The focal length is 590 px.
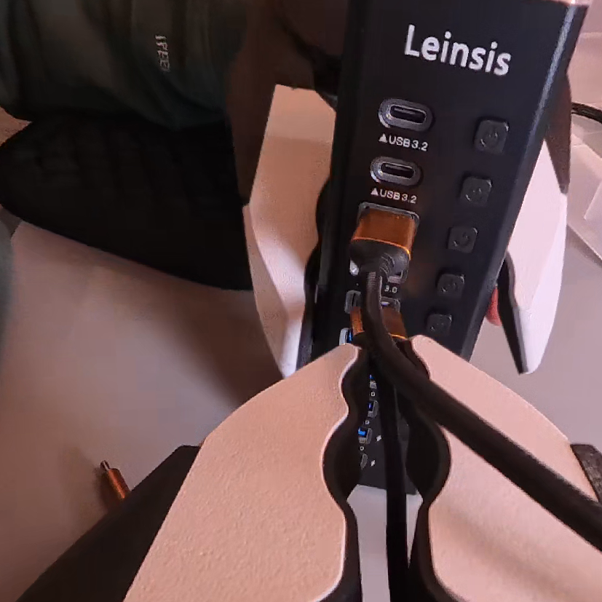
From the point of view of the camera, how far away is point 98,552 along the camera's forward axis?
0.077 m

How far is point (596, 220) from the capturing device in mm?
317

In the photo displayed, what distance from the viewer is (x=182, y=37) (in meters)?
0.310

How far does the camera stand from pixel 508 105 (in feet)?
0.415

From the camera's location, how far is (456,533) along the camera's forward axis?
0.073 meters

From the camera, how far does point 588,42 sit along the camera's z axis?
17.34 inches

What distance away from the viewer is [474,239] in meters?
0.143

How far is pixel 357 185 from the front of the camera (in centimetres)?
14.5

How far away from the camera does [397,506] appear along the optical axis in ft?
0.425
